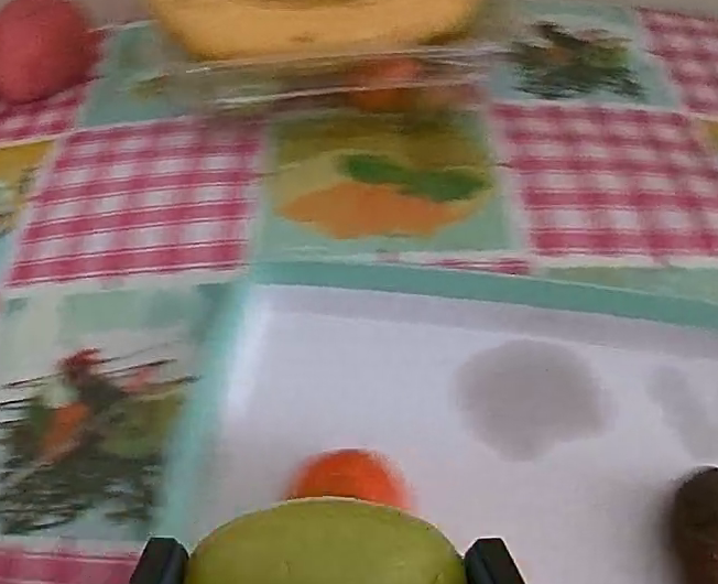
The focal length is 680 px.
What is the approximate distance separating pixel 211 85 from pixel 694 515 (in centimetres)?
28.1

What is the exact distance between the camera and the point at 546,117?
1.176 ft

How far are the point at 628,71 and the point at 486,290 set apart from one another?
0.751 feet

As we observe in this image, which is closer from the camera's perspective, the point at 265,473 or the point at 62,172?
the point at 265,473

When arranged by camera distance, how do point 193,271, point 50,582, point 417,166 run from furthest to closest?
point 417,166 → point 193,271 → point 50,582

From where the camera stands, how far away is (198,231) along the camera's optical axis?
1.006 feet

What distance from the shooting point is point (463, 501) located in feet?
0.739

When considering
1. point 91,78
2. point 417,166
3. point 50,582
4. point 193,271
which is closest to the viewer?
point 50,582

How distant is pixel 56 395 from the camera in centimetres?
26.5

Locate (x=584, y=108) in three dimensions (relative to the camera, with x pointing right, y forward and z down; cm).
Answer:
(12.9, 36.4, -10.8)

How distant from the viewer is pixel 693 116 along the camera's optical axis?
362 millimetres

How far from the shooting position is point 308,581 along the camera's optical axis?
0.323 ft

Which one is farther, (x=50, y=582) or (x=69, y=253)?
(x=69, y=253)

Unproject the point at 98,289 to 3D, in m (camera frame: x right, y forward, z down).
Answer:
(-0.118, 0.293, -0.003)

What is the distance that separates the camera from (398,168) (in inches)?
12.95

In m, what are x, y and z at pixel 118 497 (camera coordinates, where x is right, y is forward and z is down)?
(-0.091, 0.235, 0.076)

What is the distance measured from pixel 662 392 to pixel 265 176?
208mm

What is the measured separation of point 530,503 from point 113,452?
0.523ft

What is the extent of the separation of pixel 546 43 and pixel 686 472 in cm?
28.9

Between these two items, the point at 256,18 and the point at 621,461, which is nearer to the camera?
the point at 621,461

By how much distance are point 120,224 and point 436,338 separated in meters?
0.163

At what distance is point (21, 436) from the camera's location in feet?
0.832

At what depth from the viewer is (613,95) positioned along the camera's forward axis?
37.3 centimetres
